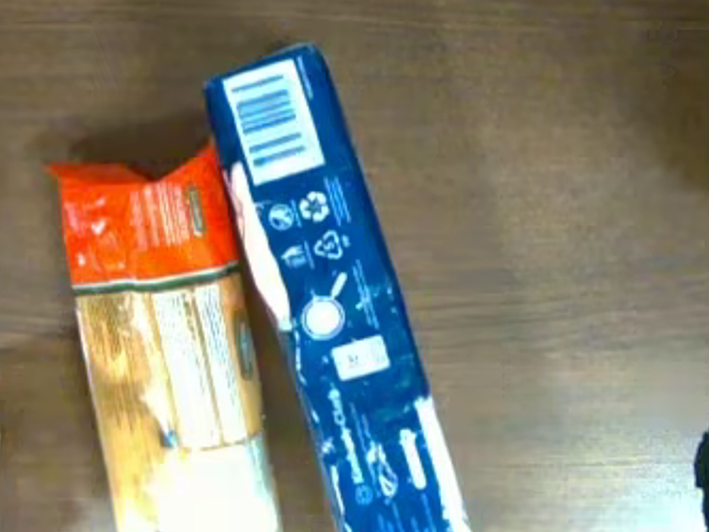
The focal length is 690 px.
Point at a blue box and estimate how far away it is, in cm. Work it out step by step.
Position in the image: (324, 275)
Edge pixels: (281, 347), (403, 308)
Apparent size = sqrt((403 - 281)^2 + (347 - 308)^2) = 128 px
Actual size: about 5.4 cm
Depth = focal length * actual size / apparent size = 690 * 5.4 / 128 = 29.1 cm
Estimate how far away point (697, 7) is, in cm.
36.9
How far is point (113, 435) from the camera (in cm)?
33.8
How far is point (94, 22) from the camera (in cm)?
35.8
